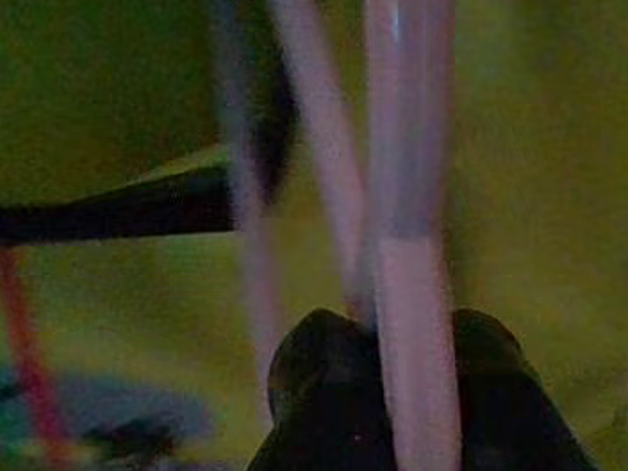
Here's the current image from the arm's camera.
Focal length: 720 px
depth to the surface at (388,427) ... 64 millimeters
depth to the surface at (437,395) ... 63 millimeters
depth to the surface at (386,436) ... 63 millimeters
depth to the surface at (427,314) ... 65 millimeters
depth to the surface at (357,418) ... 64 millimeters
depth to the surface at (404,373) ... 63 millimeters
